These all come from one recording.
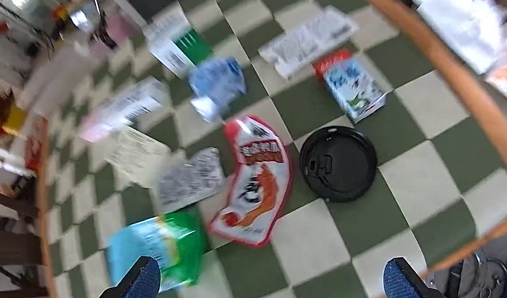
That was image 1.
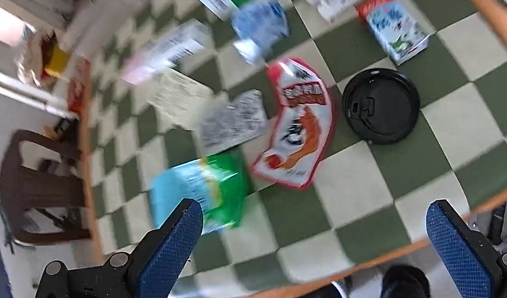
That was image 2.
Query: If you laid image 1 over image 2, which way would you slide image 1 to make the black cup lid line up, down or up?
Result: up
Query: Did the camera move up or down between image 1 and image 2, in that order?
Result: down
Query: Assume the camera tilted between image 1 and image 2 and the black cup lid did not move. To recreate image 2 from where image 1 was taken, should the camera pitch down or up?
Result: down
